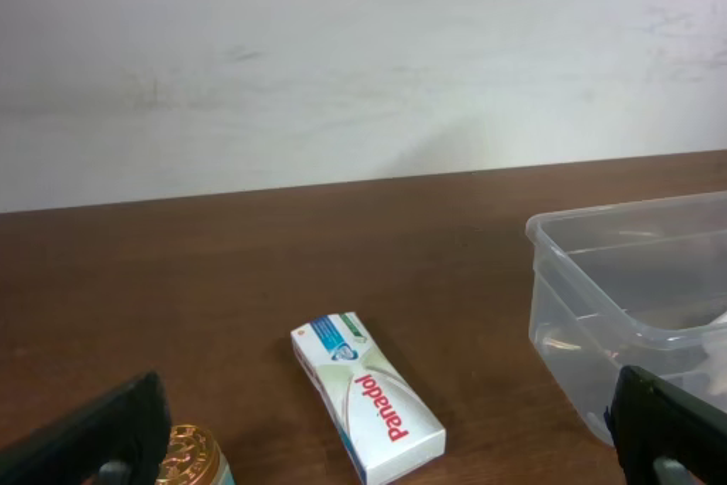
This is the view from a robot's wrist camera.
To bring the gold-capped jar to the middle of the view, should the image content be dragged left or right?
Right.

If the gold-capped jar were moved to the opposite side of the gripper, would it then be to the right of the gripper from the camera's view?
Yes.

